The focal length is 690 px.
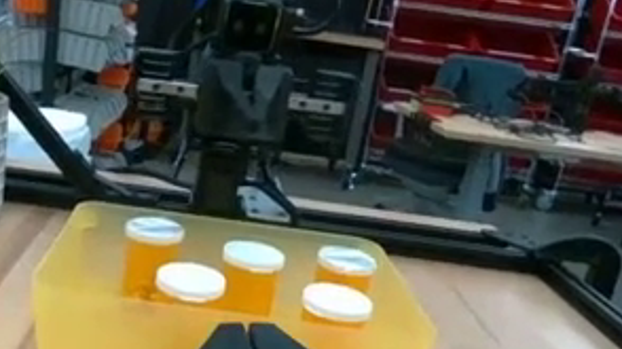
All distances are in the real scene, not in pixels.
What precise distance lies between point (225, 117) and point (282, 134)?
4.9 centimetres

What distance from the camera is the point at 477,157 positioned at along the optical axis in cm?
316.2

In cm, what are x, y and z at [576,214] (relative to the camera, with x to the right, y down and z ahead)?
(158.0, 26.1, 455.5)

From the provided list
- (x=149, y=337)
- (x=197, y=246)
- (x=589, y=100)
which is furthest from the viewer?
(x=589, y=100)

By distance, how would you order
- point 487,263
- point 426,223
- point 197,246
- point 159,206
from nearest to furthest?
point 197,246 → point 159,206 → point 487,263 → point 426,223

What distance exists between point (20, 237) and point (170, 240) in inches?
8.20

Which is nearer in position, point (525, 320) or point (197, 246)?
point (197, 246)

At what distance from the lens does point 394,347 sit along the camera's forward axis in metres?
0.42

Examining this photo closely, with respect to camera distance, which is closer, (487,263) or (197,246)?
(197,246)

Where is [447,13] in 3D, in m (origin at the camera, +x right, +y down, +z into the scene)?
(0.782, -0.956, 4.441)

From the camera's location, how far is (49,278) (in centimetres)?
42.7

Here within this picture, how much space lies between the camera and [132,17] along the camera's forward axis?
294.3 cm

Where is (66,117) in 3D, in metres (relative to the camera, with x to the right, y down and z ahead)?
(-0.852, -0.203, 2.298)

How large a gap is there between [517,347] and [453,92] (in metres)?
2.74

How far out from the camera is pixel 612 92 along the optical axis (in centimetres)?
373.0

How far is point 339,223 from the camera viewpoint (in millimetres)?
822

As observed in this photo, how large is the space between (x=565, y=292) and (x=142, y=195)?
0.45 m

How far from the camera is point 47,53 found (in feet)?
8.57

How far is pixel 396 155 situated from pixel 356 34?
1331 mm

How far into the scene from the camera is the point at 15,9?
2.61 meters

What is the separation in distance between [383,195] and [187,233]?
360.4 centimetres

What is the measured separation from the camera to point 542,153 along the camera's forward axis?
8.540 ft

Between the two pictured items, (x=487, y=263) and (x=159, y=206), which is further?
(x=487, y=263)
